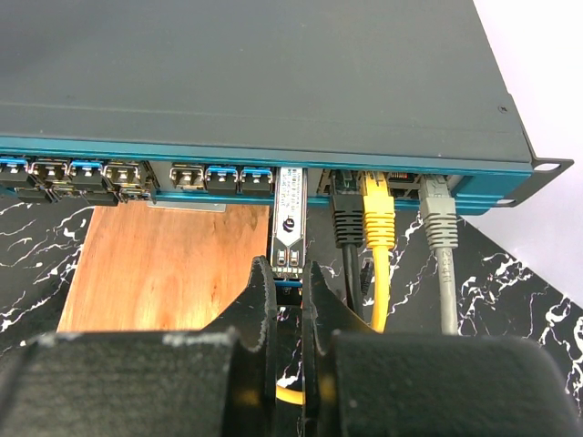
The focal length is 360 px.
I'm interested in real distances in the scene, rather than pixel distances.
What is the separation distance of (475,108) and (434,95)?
2.0 centimetres

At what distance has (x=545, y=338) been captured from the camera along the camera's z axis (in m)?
0.466

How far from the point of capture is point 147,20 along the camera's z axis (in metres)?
0.173

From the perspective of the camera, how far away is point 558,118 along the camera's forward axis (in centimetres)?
35.8

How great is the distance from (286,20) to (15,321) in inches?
17.03

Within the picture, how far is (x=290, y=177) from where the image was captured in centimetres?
14.8

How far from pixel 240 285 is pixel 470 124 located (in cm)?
33.2

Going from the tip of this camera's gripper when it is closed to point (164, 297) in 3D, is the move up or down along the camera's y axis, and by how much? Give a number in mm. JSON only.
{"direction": "down", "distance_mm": 68}

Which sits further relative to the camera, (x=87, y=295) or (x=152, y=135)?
(x=87, y=295)

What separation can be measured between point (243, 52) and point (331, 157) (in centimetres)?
7.0

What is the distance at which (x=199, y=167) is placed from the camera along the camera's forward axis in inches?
5.84

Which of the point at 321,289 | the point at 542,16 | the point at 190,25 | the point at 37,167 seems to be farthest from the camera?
the point at 542,16

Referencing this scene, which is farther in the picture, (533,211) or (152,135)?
(533,211)

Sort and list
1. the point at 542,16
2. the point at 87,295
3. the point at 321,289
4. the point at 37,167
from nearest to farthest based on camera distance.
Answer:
the point at 321,289 → the point at 37,167 → the point at 542,16 → the point at 87,295

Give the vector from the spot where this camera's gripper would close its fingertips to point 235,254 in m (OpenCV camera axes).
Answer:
(-0.073, 0.021, 0.300)

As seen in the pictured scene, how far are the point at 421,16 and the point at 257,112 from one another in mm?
115

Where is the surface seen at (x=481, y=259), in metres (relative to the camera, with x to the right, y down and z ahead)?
(0.266, 0.052, 0.506)

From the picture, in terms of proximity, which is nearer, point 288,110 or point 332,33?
point 288,110

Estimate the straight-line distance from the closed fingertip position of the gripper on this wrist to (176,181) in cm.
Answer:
6.1

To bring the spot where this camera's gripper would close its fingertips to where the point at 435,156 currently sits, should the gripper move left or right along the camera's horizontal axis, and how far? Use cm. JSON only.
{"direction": "right", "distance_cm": 6.2}

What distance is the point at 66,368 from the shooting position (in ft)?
0.106

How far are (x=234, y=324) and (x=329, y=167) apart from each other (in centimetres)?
8.6

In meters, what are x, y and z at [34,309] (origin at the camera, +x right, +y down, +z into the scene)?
(-0.298, 0.100, 0.402)

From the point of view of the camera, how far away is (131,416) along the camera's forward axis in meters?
0.030

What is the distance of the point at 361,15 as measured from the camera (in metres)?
0.190

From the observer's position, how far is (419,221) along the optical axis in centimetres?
51.9

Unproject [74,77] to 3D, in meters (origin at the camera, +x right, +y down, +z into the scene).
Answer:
(-0.096, -0.063, 0.153)
